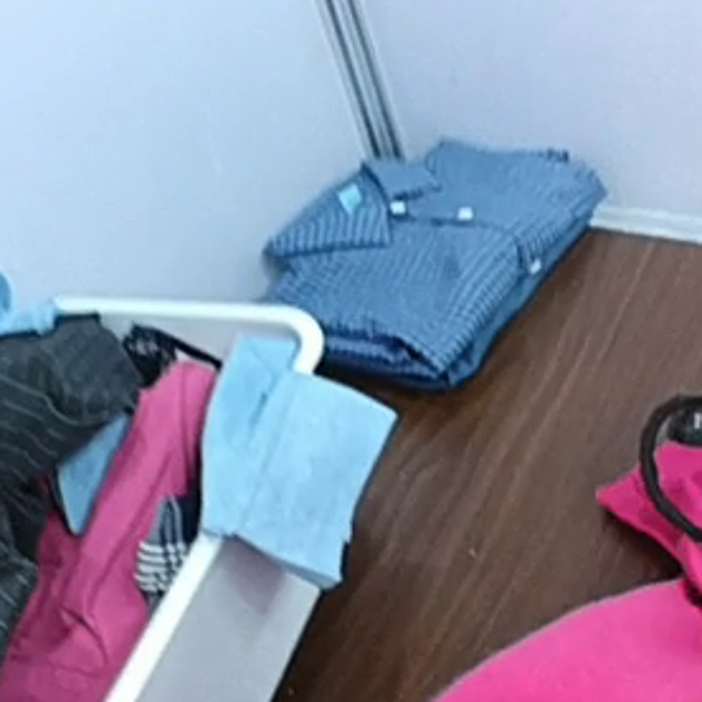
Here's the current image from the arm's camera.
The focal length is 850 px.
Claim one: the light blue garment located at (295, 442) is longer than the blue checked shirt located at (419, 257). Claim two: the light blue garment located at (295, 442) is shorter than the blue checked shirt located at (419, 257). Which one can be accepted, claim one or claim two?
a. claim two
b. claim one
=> a.
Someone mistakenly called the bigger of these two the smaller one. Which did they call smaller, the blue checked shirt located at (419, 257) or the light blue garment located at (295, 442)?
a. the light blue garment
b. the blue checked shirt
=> b.
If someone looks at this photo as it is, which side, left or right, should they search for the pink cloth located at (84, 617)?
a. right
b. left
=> b.
